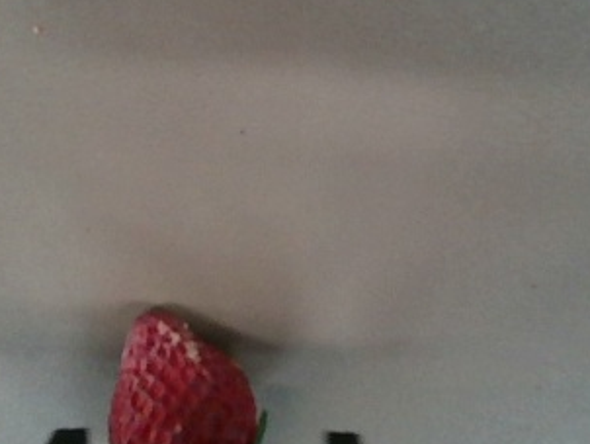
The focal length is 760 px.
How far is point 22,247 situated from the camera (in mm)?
148

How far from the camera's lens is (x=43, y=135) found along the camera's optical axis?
0.443ft

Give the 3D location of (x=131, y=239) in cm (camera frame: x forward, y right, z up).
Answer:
(14.7, -3.2, -0.3)

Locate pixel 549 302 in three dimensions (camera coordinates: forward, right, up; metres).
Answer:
(0.159, 0.052, -0.016)

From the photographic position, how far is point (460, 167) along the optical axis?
14.2 centimetres

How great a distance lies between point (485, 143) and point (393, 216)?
0.022m

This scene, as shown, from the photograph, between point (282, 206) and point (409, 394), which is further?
point (409, 394)

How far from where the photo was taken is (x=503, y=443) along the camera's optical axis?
180mm

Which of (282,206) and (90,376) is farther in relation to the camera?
(90,376)

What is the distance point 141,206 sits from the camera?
14.4cm

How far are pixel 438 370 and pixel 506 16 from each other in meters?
0.078

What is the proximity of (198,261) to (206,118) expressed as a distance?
0.031 meters

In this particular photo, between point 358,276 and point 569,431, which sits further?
point 569,431

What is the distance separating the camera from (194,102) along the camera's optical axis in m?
0.133

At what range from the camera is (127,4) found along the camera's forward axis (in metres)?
0.123

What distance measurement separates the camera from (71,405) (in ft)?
0.559

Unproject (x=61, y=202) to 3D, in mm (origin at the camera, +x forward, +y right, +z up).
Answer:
(143, -45, 4)

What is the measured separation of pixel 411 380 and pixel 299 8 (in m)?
0.086

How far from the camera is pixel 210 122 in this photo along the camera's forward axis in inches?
5.31

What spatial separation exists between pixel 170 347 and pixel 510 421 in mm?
81
